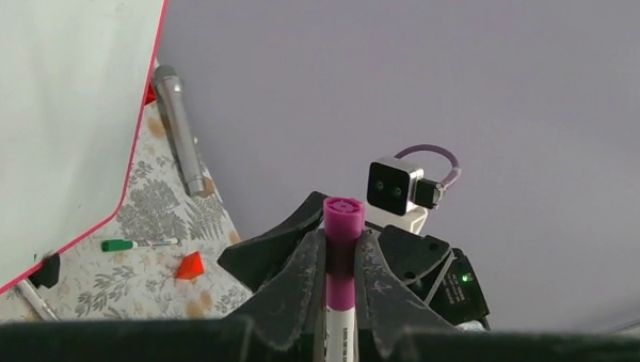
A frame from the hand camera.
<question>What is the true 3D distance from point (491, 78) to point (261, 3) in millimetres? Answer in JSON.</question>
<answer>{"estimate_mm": 432}</answer>
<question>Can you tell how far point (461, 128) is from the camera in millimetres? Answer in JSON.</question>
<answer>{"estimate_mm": 800}</answer>
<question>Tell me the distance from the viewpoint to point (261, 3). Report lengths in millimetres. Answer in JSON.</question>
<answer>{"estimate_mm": 843}</answer>
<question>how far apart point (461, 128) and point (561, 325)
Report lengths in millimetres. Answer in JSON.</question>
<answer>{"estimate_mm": 404}</answer>
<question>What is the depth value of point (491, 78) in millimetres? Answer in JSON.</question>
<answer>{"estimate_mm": 781}</answer>
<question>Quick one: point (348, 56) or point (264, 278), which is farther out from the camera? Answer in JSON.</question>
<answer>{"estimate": "point (348, 56)"}</answer>
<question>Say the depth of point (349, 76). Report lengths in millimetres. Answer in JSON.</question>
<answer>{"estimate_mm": 828}</answer>
